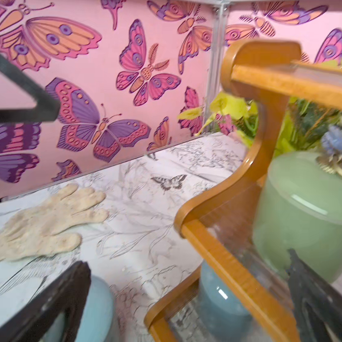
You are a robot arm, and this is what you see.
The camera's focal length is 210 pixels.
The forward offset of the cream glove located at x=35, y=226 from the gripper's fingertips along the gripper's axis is 21.0 cm.
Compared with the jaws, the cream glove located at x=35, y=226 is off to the left.
